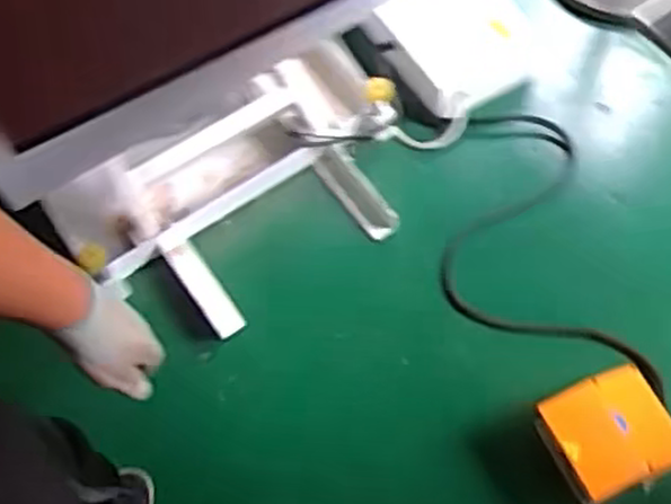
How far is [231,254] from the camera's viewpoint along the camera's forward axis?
1.746 metres

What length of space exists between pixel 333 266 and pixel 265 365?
9.83 inches

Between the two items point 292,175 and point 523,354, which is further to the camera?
point 292,175

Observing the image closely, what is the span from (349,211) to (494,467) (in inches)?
23.26

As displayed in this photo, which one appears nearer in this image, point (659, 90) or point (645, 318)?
point (645, 318)

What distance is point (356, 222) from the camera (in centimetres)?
175.2

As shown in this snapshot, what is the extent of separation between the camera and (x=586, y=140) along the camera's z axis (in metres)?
1.866

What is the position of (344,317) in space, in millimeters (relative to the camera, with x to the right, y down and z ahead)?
(18, 131, 1682)

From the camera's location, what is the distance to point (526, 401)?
1.577 meters

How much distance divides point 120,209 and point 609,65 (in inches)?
44.55

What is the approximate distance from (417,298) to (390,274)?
7.7cm

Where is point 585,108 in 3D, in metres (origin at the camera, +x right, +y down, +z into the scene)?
(0.572, -0.328, 1.883)

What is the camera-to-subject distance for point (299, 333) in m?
1.671

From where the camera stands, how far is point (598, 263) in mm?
1651

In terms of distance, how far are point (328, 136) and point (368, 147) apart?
0.303ft

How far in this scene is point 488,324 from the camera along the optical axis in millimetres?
1646

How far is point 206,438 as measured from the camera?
5.238 feet

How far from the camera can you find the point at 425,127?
1.820m

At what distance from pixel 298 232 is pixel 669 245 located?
751 mm

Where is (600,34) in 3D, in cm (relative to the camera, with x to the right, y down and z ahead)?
(64.4, -52.9, 199.7)
